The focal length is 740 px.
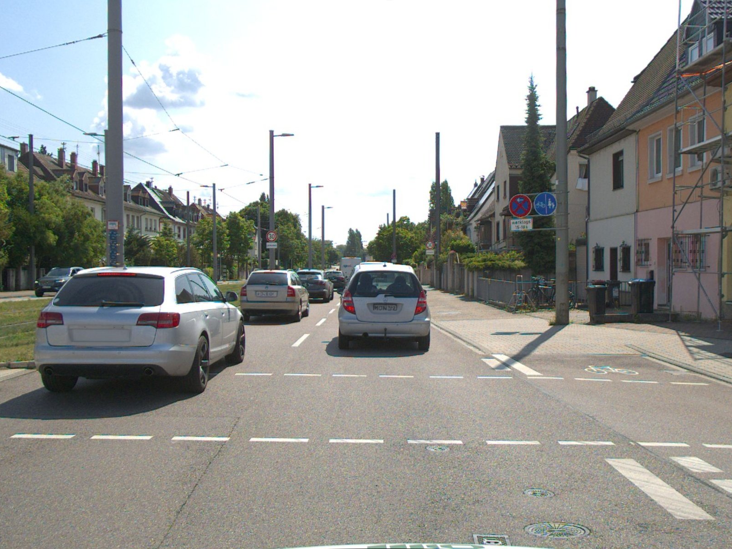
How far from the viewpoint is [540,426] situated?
7.32 meters

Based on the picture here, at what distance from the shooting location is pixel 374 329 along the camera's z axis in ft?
43.3

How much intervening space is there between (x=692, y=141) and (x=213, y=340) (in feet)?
56.1

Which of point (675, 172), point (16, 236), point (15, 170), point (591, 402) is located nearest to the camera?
point (591, 402)

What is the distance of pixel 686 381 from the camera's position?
10.6m

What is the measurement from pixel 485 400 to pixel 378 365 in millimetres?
3261

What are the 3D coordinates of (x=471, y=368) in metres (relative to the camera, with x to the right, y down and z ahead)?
(1.64, 1.39, 11.41)

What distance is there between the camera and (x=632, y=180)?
26223 millimetres

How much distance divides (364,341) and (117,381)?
6.30 m

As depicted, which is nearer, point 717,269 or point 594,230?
point 717,269

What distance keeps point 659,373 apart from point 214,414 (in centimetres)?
719

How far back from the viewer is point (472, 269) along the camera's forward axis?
118 feet

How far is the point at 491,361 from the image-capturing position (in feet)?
40.6

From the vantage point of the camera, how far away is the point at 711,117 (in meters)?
20.1

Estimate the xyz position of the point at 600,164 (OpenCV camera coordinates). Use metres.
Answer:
(9.59, -4.31, 30.00)

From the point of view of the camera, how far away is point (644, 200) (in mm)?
25267

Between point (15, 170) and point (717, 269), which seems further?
point (15, 170)

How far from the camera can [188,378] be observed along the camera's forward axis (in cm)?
834

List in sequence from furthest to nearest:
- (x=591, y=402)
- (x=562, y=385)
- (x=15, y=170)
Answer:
(x=15, y=170) > (x=562, y=385) > (x=591, y=402)

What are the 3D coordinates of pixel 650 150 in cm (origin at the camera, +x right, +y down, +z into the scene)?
(960, -399, 2464)

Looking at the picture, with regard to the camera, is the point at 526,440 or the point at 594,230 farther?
the point at 594,230

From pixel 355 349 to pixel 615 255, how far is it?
17.5 meters

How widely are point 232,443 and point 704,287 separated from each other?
57.1ft
